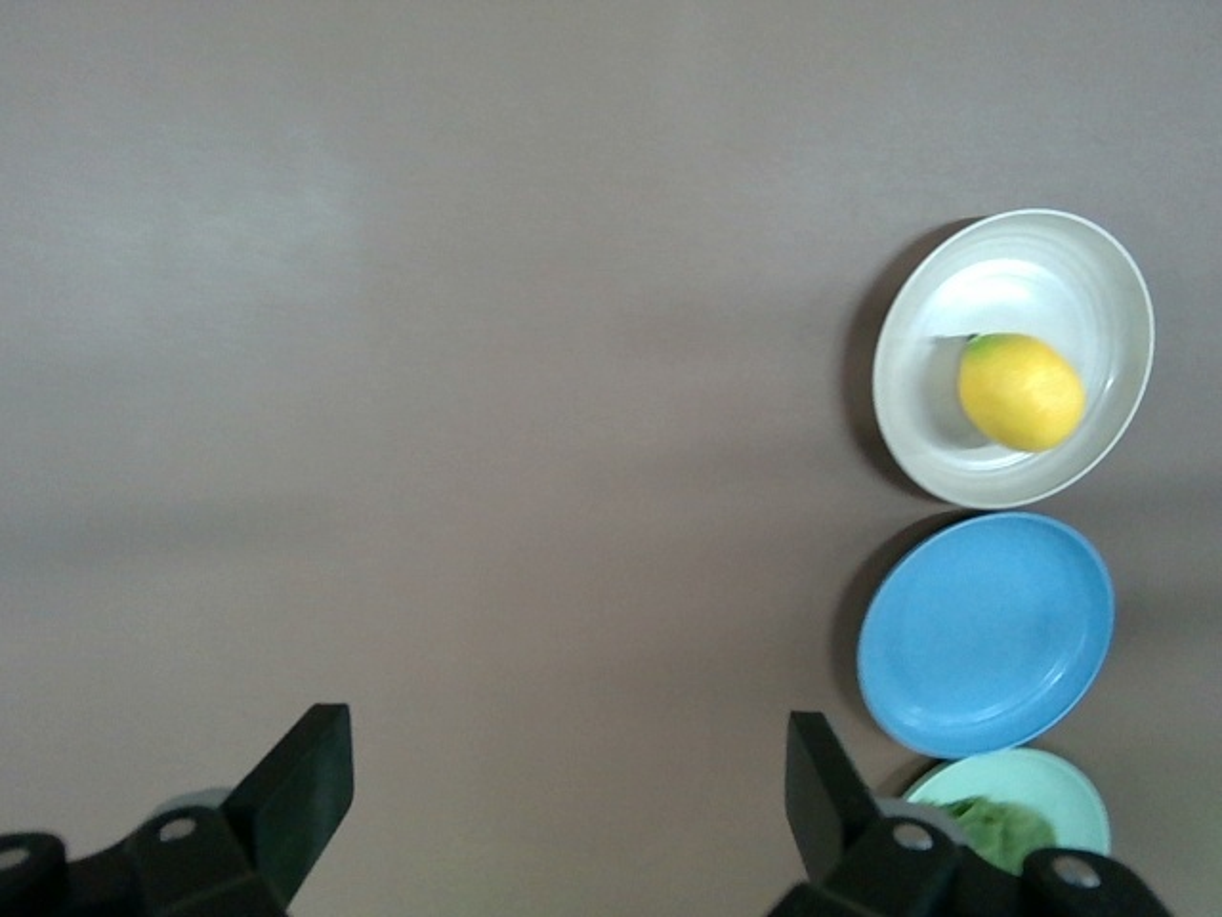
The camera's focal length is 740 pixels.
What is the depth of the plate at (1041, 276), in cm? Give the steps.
Actual span: about 19.8 cm
Edge pixels: (1012, 213), (1012, 507)
Apparent span = 507 - 213 = 294 px
Depth = focal length * actual span / apparent span = 740 * 19.8 / 294 = 49.8 cm
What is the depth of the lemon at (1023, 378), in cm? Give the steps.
Actual span: about 6.8 cm
Edge pixels: (1002, 444), (1037, 339)
Apparent span = sqrt((1037 - 1002)^2 + (444 - 339)^2) = 111 px
Depth = focal length * actual span / apparent span = 740 * 6.8 / 111 = 45.3 cm
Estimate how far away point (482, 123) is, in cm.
43.9
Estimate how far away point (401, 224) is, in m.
0.447
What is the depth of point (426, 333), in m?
0.464
